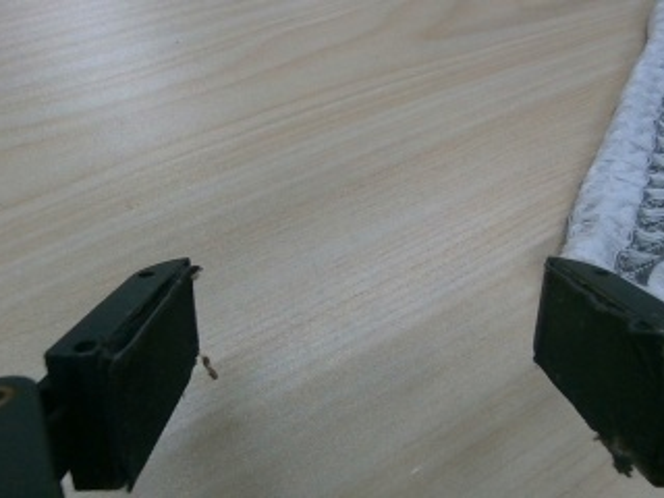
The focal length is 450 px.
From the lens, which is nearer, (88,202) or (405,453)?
(405,453)

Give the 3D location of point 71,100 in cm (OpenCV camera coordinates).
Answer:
(-9.3, -5.3, 16.0)

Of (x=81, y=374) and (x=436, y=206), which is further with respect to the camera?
(x=436, y=206)

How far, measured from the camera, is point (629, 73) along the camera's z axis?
0.19 meters

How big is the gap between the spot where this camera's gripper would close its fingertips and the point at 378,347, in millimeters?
21

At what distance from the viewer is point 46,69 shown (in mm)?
167

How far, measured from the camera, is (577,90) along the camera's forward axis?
0.18 metres

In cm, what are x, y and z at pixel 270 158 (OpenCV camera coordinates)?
(-2.1, -3.1, 15.3)

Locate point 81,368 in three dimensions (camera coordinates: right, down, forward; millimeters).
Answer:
(-33, 16, 60)

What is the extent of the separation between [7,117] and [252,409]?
0.13 m

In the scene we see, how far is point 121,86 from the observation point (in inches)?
6.51

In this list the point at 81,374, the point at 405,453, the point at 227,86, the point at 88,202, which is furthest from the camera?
the point at 227,86

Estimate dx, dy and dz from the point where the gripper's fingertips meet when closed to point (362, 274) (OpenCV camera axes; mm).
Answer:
(-1, 0, 19)

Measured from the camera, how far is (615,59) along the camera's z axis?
195 mm

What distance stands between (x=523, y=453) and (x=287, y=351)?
0.06 meters

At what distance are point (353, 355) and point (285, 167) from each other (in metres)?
0.07

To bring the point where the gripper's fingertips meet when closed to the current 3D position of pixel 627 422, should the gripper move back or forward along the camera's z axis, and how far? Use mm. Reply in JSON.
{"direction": "back", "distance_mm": 44}

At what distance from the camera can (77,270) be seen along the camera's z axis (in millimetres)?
127

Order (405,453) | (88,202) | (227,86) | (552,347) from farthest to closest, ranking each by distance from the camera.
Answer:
(227,86) → (88,202) → (405,453) → (552,347)

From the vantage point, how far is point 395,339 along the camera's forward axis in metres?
0.12

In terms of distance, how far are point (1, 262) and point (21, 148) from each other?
0.143ft

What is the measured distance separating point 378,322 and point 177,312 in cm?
6.0

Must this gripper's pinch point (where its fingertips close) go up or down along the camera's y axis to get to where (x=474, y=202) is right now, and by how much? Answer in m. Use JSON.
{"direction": "up", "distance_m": 0.023}

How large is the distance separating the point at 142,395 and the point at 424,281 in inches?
3.39

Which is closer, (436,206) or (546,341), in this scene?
(546,341)

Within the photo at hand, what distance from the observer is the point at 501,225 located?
0.15 metres

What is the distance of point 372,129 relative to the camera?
0.534 feet
